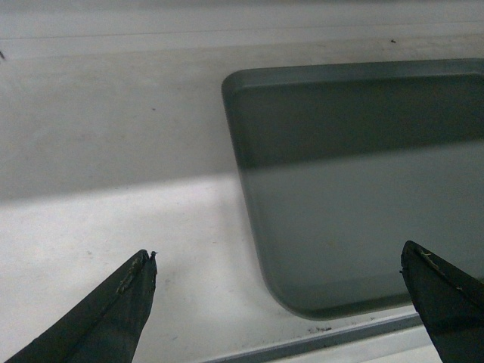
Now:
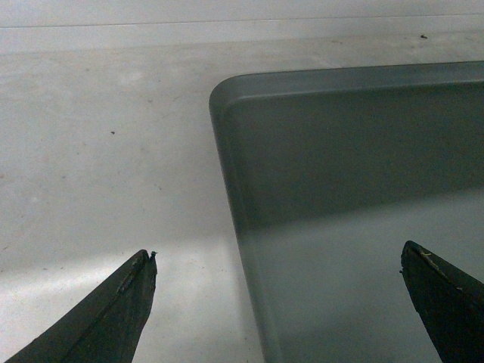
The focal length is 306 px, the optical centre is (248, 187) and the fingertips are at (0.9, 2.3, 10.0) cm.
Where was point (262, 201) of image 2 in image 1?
[257, 153]
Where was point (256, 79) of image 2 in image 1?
[256, 72]
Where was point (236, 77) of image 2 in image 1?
[240, 71]
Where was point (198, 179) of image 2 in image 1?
[214, 139]
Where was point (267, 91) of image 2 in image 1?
[264, 81]
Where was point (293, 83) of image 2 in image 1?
[283, 76]
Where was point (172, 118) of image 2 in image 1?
[195, 100]
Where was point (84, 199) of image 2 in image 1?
[137, 149]
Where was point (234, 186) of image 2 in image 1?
[238, 144]
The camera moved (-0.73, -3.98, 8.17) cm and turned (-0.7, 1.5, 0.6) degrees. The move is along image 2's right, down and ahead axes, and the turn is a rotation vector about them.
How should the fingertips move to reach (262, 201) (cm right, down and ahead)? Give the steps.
Match in image 1: (257, 153)
Lens distortion: small
Corrected for the turn = (257, 153) rotated by (0.7, -1.5, -0.6) degrees = (249, 149)
Disparity in y = 149 - 201 = -52 px
Pixels from centre = 149 - 187 = -38 px
Depth = (focal length * move down - pixels from centre * move ahead) / disparity = (306 * (-3.98) - (-38) * 8.17) / (-52) = (-1217.88 - (-310.46)) / (-52) = -907.42 / (-52) = 17.5 cm
Right of the camera = (x - centre x) * depth / focal length = (262 - 248) * 17.5 / 306 = 0.8 cm
Down from the camera = (y - centre y) * depth / focal length = (201 - 187) * 17.5 / 306 = 0.8 cm
Offset = (right, down, depth) - fingertips = (0.8, 0.8, 17.5) - (0.9, 2.3, 10.0) = (-0.1, -1.5, 7.5) cm
Between the fingers? no
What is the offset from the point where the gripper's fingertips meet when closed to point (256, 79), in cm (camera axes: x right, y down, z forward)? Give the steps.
Match in image 1: (256, 72)
Lens distortion: small
Corrected for the turn = (256, 72) rotated by (0.7, -1.5, -0.6) degrees = (247, 68)
Disparity in y = 68 - 79 = -11 px
Pixels from centre = 68 - 187 = -119 px
Depth = (focal length * move down - pixels from centre * move ahead) / disparity = (306 * (-3.98) - (-119) * 8.17) / (-11) = (-1217.88 - (-972.23)) / (-11) = -245.65 / (-11) = 22.3 cm
Right of the camera = (x - centre x) * depth / focal length = (256 - 248) * 22.3 / 306 = 0.6 cm
Down from the camera = (y - centre y) * depth / focal length = (79 - 187) * 22.3 / 306 = -7.9 cm
Offset = (right, down, depth) - fingertips = (0.6, -7.9, 22.3) - (0.9, 2.3, 10.0) = (-0.3, -10.2, 12.3) cm
Between the fingers? no
